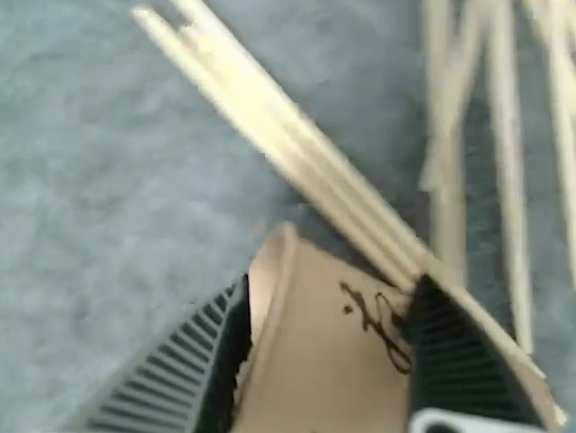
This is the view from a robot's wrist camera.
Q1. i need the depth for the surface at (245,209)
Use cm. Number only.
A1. 16.6

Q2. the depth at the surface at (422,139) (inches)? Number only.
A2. 6.5

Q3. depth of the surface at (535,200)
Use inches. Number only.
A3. 6.6

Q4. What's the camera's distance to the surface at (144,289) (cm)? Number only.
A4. 16.7

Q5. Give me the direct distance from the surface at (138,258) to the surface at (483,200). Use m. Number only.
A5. 0.123

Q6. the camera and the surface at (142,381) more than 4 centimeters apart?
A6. Yes

